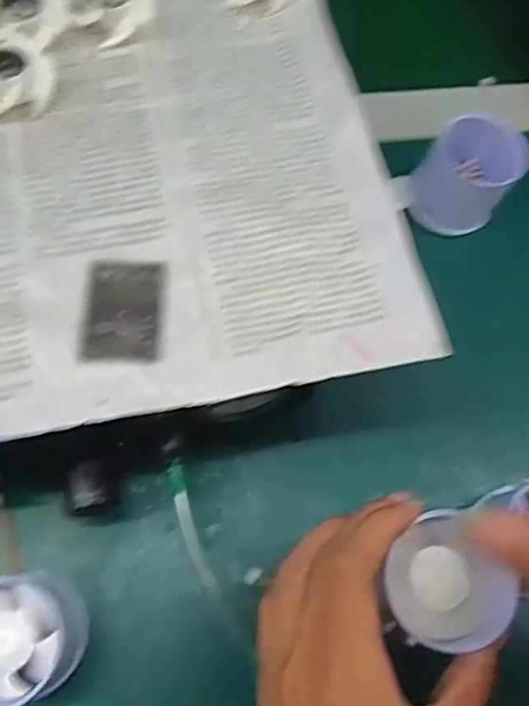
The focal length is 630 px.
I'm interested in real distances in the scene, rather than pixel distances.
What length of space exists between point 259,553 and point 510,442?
155mm

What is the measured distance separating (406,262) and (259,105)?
0.377ft

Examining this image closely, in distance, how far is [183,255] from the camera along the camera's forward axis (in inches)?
11.33

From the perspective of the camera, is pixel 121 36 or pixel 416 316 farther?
pixel 121 36

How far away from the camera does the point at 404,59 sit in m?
0.528

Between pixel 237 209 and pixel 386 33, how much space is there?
12.70 inches

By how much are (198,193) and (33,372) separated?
114mm

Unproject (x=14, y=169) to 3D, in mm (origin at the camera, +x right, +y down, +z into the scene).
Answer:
(-119, -88, 300)

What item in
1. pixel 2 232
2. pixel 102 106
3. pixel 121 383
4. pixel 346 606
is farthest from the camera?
pixel 102 106

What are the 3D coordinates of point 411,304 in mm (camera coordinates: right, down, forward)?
(64, -21, 277)

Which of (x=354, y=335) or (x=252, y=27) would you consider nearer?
(x=354, y=335)

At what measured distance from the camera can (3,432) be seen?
24.5cm

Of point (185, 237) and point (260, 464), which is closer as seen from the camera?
point (185, 237)

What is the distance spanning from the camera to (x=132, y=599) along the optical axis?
31.6 centimetres

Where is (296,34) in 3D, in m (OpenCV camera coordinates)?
(0.017, -0.168, 0.335)

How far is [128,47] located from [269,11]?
0.078 meters

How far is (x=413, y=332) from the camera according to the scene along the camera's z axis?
0.271 metres

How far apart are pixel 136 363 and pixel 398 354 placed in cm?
11.0

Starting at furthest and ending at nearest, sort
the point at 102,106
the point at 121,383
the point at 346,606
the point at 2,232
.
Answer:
the point at 102,106
the point at 2,232
the point at 121,383
the point at 346,606

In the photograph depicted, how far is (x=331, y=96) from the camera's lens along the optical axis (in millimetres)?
320

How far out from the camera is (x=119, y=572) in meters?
0.320

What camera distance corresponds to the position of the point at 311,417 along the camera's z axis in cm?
34.8

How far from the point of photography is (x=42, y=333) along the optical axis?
0.873 feet
